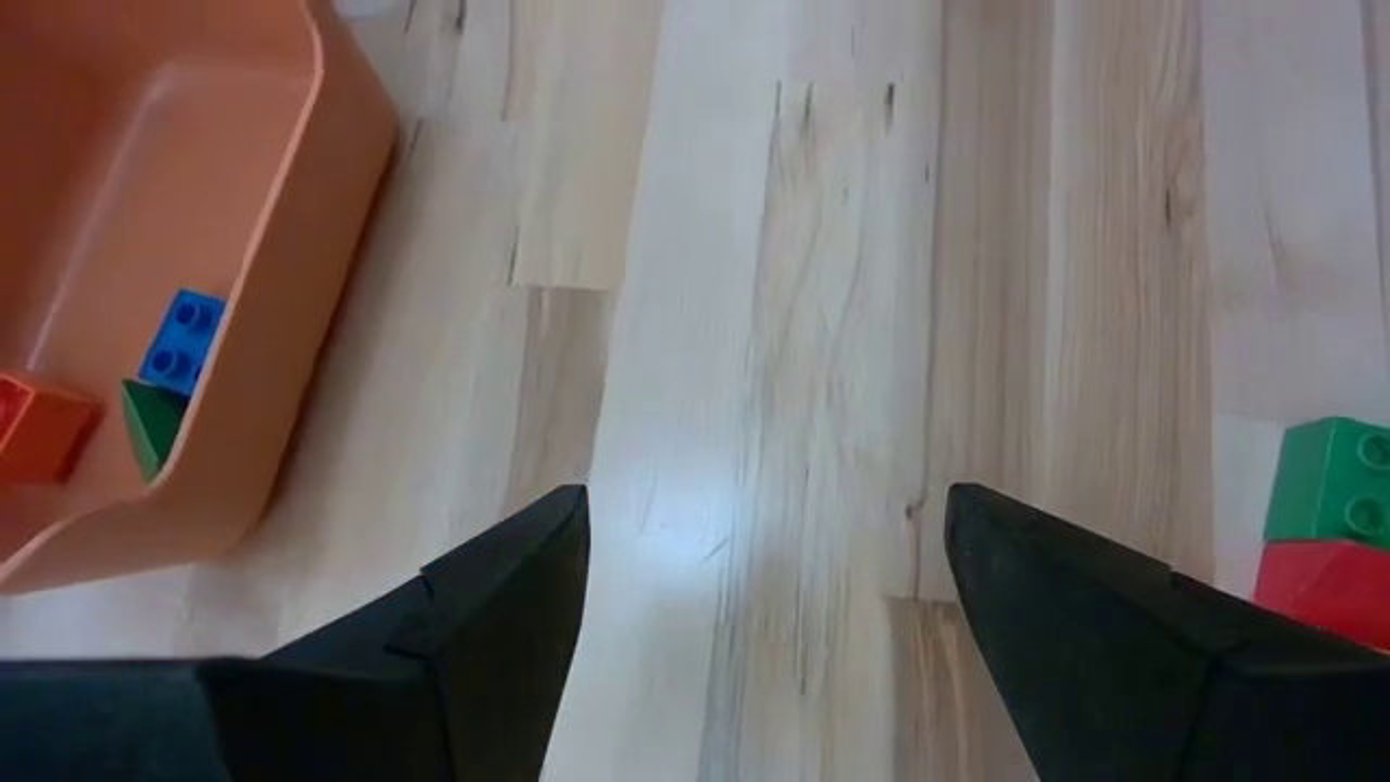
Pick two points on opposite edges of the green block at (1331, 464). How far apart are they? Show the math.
True span ~ 2.9 cm
Edges: (1327, 536), (1334, 417)
Apparent span = sqrt((1334 - 1327)**2 + (536 - 417)**2) = 119 px
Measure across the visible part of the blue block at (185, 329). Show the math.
True span ~ 3.2 cm
Edges: (164, 388), (198, 295)
Apparent span = sqrt((198 - 164)**2 + (388 - 295)**2) = 99 px
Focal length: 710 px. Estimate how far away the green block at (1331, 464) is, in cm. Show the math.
Distance from the camera = focal length * true span / apparent span = 710 * 2.9 / 119 = 17.3 cm
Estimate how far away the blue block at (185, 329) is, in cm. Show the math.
Distance from the camera = focal length * true span / apparent span = 710 * 3.2 / 99 = 22.9 cm
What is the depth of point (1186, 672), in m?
0.060
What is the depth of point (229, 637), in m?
0.223
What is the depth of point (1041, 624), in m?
0.081
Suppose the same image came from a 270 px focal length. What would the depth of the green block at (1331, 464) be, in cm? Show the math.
Distance from the camera = focal length * true span / apparent span = 270 * 2.9 / 119 = 6.6 cm
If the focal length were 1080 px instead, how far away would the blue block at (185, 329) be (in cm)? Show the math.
Distance from the camera = focal length * true span / apparent span = 1080 * 3.2 / 99 = 34.9 cm
